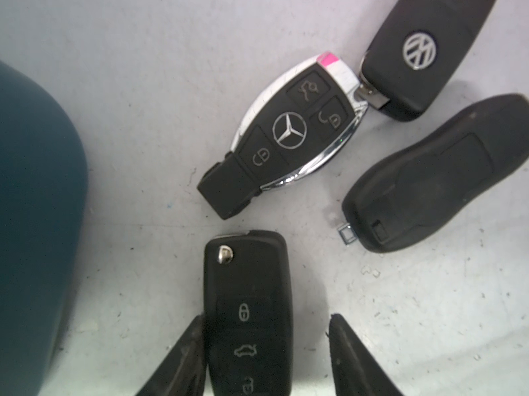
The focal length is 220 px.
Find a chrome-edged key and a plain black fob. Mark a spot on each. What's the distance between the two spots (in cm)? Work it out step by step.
Chrome-edged key: at (295, 135), depth: about 8.2 cm
Plain black fob: at (437, 176), depth: about 8.0 cm
Offset in the image plane: about 5.2 cm
Depth offset = 8.2 - 8.0 = 0.2 cm
Total distance = sqrt(offset in the image plane^2 + depth offset^2) = sqrt(5.2^2 + 0.2^2) = 5.2 cm
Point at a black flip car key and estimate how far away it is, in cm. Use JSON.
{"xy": [248, 307], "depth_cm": 8.3}
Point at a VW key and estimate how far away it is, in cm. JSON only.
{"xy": [419, 56], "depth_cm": 8.2}
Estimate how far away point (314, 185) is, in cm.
9.8
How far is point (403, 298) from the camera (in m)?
0.101
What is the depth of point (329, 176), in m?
0.098
